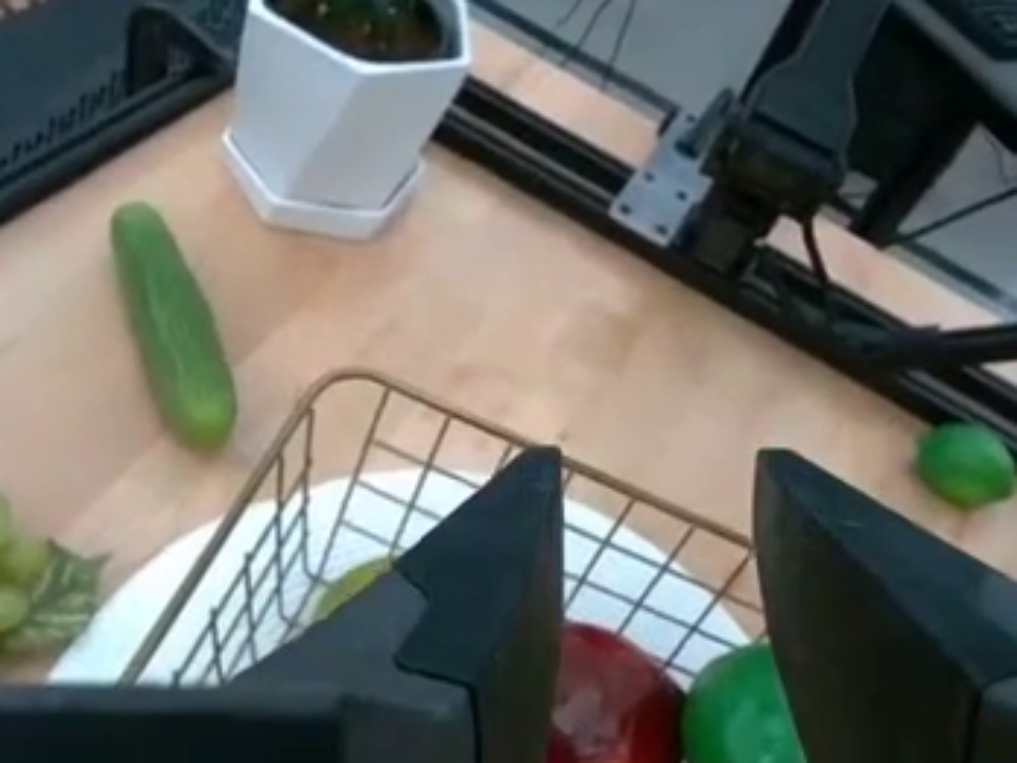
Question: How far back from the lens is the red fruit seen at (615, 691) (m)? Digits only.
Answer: 0.393

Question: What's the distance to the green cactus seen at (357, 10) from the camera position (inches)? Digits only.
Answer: 21.3

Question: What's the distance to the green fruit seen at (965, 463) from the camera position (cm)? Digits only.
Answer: 63.0

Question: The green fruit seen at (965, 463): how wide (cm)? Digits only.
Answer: 5.5

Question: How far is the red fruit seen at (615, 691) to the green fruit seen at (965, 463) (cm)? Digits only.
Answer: 34.8

